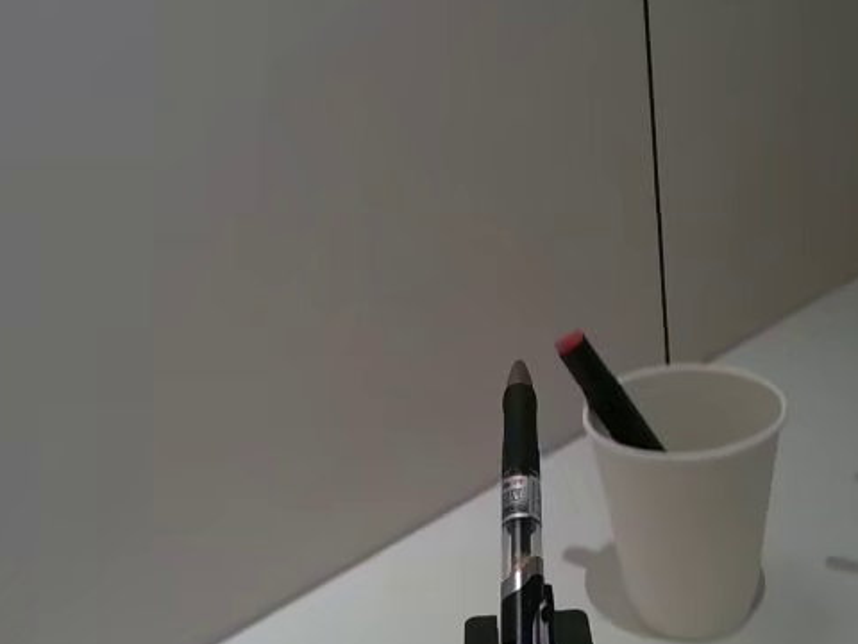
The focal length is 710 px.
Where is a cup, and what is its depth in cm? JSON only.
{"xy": [685, 503], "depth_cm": 29.1}
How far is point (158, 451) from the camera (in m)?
0.343
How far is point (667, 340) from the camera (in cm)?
57.2
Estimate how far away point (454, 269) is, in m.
0.423
